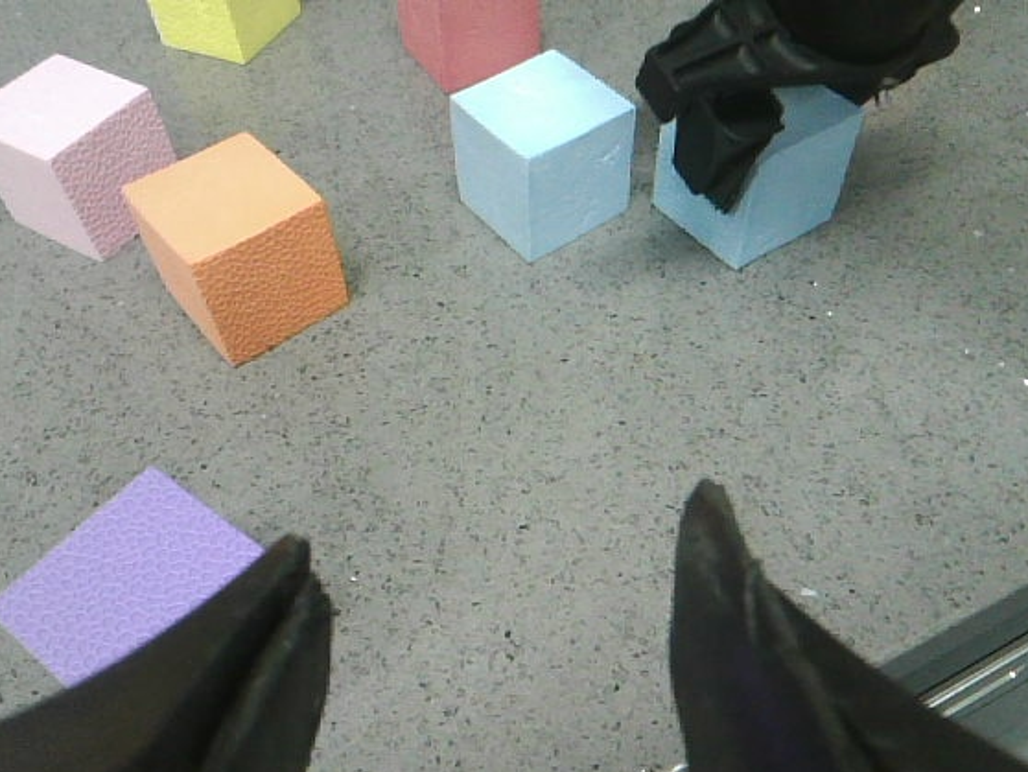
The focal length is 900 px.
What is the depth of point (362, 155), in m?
0.477
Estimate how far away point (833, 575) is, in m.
0.317
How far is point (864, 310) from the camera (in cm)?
39.4
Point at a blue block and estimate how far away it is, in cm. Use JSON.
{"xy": [542, 129], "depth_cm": 38.8}
